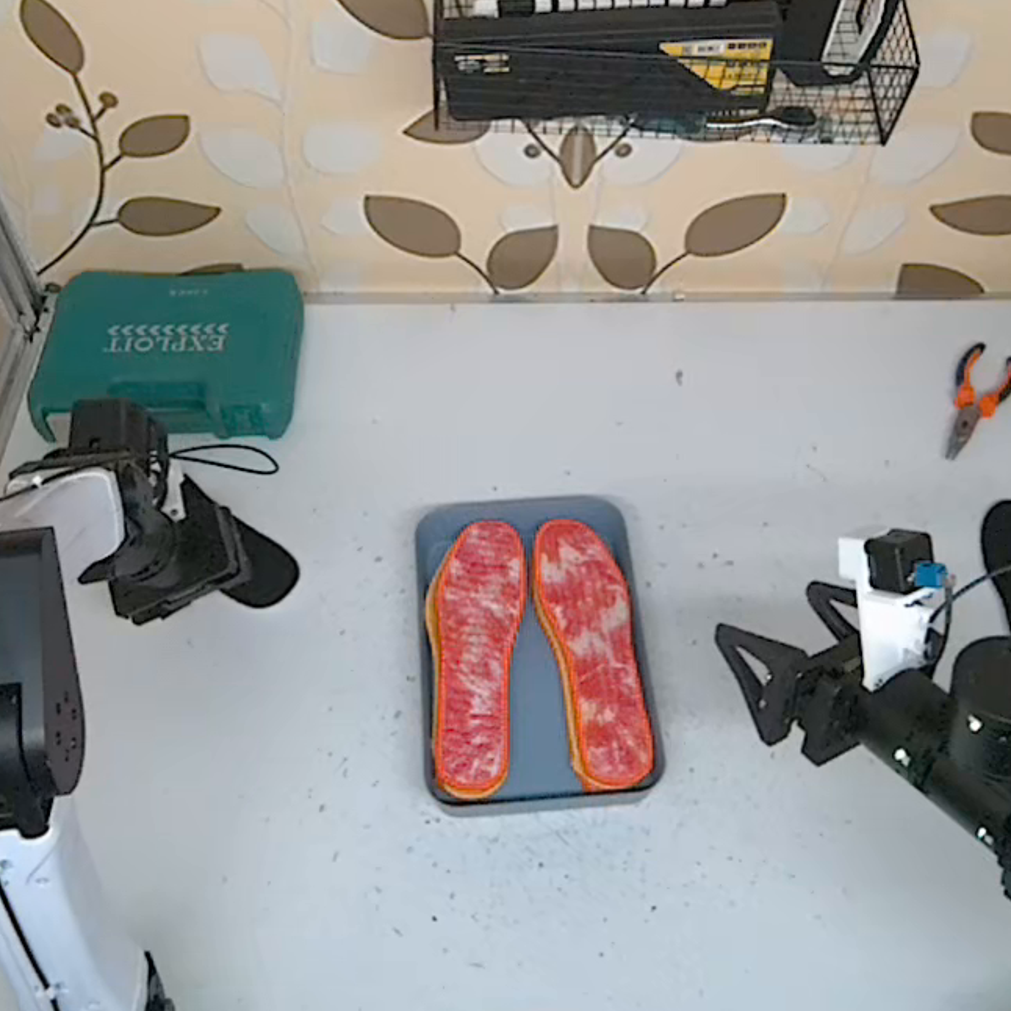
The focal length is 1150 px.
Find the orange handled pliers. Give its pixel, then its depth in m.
(971, 402), 1.131 m
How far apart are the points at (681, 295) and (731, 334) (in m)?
0.080
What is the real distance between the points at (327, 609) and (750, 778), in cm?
37.9
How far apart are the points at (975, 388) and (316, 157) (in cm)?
69.0
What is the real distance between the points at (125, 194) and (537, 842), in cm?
74.0
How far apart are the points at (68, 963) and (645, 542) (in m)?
0.590
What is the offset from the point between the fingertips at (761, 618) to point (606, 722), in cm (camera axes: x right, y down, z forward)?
-9.4, 10.3, 12.4
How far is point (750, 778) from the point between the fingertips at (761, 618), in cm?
18.8
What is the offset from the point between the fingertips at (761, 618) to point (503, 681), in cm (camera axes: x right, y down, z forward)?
-17.4, 7.7, 15.1
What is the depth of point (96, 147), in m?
1.121
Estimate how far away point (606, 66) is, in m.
0.847
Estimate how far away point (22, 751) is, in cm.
51.6
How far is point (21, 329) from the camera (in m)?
1.270
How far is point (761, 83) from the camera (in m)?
0.860
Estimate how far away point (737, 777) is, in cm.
90.2
